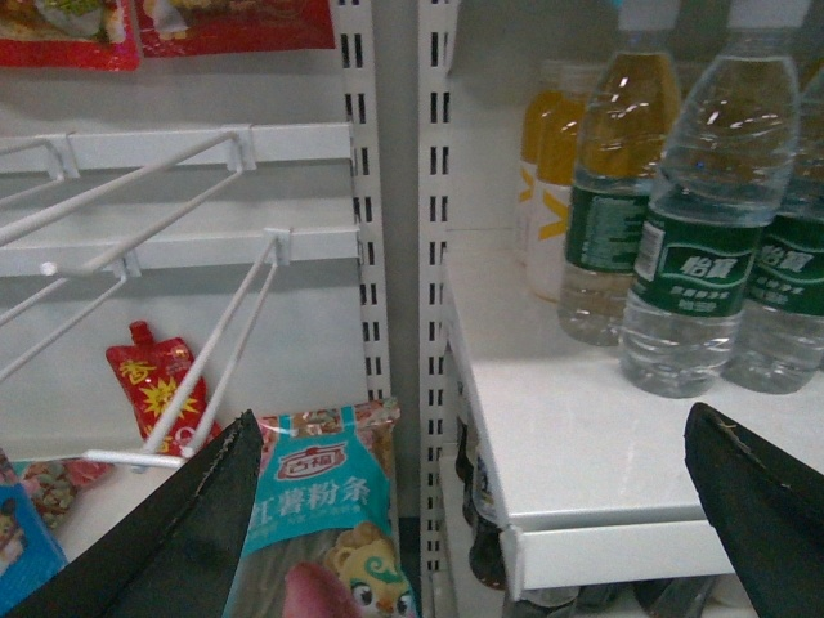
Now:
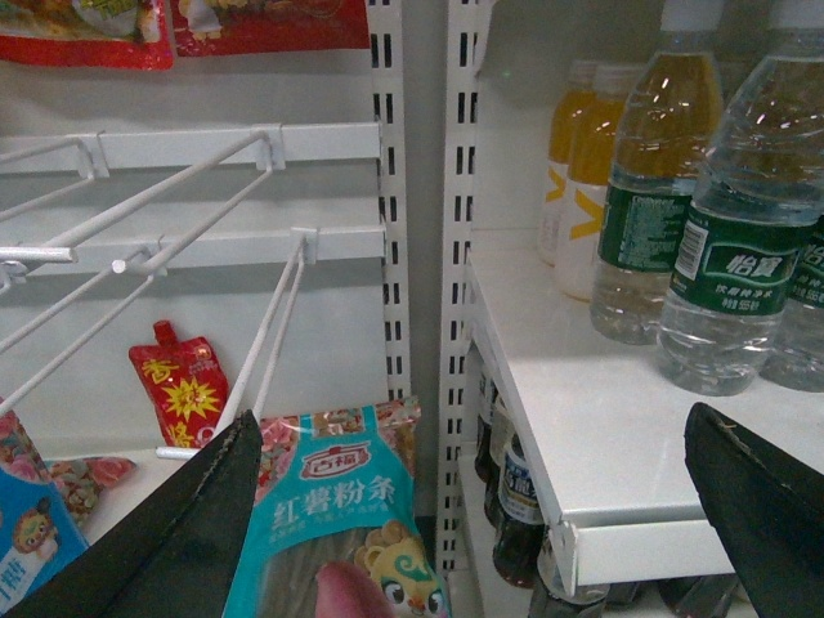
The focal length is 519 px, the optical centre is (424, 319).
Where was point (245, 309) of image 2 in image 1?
[221, 310]
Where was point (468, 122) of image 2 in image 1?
[441, 123]
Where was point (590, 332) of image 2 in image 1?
[557, 333]
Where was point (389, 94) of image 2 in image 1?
[361, 94]
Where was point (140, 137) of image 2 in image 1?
[110, 137]
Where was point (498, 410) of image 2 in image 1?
[473, 411]
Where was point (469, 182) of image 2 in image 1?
[443, 182]
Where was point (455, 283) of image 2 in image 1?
[432, 284]
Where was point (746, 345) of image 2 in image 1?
[707, 347]
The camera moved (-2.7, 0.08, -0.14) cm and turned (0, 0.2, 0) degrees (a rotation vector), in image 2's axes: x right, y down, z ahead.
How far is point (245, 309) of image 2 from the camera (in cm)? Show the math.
In image 1: (221, 310)
Lens distortion: small
With the camera's turn undone = (221, 310) rotated by (0, -0.2, 0) degrees = (219, 310)
Disparity in x = 219 − 245 = -26 px
Pixels from centre = 219 − 424 = -205 px
Depth = (focal length × move right − pixels from centre × move ahead) ÷ disparity = (519 × (-2.7) − (-205) × (-0.14)) ÷ (-26) = (-1401.3 − 28.7) ÷ (-26) = -1430 ÷ (-26) = 55.0 cm
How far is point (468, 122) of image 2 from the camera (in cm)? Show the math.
In image 1: (441, 123)
Lens distortion: small
With the camera's turn undone = (441, 123) rotated by (0, -0.2, 0) degrees = (439, 123)
Disparity in x = 439 − 468 = -29 px
Pixels from centre = 439 − 424 = 15 px
Depth = (focal length × move right − pixels from centre × move ahead) ÷ disparity = (519 × (-2.7) − 15 × (-0.14)) ÷ (-29) = (-1401.3 − (-2.1)) ÷ (-29) = -1399.2 ÷ (-29) = 48.2 cm
